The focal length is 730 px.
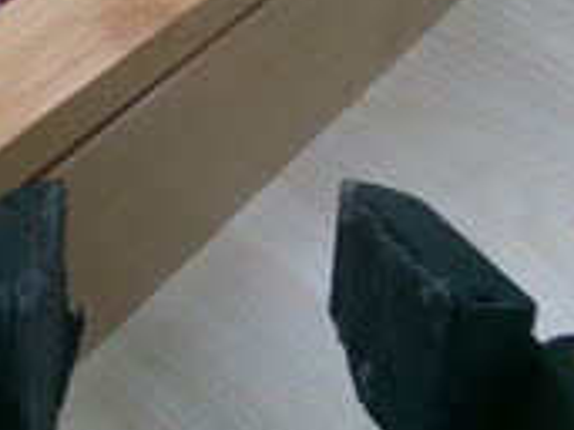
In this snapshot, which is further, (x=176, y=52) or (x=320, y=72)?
(x=320, y=72)

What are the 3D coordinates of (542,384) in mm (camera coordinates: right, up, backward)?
(22, -15, -73)

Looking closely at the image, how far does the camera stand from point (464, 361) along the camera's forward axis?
75 mm

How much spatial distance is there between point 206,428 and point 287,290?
0.137 feet

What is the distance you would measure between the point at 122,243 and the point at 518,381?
97 millimetres

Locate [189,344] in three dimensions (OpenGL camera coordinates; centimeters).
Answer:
(-2.5, -3.2, -18.1)

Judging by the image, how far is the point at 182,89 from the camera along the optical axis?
5.36 inches

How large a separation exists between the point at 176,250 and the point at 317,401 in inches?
1.94

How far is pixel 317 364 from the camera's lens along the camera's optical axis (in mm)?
184

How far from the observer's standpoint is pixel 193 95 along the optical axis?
14.1cm

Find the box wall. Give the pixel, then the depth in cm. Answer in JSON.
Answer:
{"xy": [236, 122], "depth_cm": 16.6}

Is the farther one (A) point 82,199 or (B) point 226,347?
(B) point 226,347

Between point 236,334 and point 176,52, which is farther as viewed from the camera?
point 236,334

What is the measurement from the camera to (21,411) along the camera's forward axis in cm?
7.0

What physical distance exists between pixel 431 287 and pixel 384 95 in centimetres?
16.6

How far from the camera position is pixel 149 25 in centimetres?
11.8

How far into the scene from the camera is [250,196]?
20.5 cm

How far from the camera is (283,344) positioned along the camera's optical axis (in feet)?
0.608
